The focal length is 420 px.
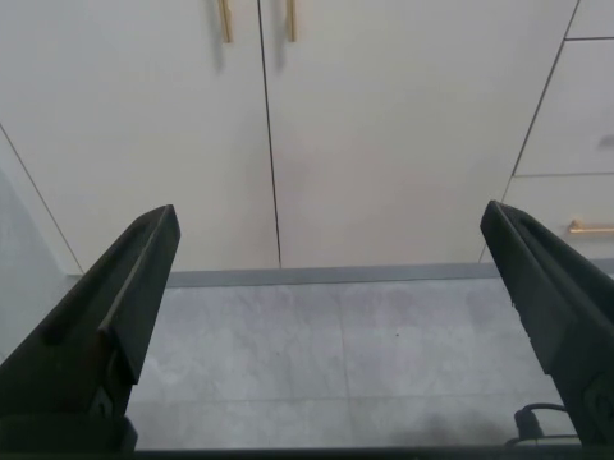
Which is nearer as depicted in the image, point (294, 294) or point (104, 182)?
point (104, 182)

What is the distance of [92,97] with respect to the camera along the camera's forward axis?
0.598 metres

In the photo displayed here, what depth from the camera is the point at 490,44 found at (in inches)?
22.65

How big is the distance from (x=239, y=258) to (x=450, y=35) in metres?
0.538

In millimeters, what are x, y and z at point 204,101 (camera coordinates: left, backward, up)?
(153, -613, 189)

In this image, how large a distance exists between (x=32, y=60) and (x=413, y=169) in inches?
23.20

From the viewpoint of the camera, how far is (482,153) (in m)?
0.696

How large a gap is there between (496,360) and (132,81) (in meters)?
0.819

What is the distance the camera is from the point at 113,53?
1.830 ft

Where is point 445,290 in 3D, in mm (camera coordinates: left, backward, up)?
(-315, -951, -139)

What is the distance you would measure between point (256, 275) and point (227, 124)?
407mm

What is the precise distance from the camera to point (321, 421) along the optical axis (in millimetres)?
741

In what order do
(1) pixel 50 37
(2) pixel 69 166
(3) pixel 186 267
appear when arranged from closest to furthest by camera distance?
1. (1) pixel 50 37
2. (2) pixel 69 166
3. (3) pixel 186 267

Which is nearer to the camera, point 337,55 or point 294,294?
point 337,55

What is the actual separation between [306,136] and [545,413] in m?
0.661

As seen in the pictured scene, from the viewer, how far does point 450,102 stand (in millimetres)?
632

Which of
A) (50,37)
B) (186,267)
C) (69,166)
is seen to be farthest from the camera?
(186,267)

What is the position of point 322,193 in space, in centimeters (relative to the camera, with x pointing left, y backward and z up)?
(-2.7, -74.0, 6.4)

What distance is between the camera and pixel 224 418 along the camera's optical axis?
741 mm

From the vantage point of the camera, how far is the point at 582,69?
2.001 ft

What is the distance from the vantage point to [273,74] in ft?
1.939

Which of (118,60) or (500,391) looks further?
(500,391)

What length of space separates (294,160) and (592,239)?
0.654 m
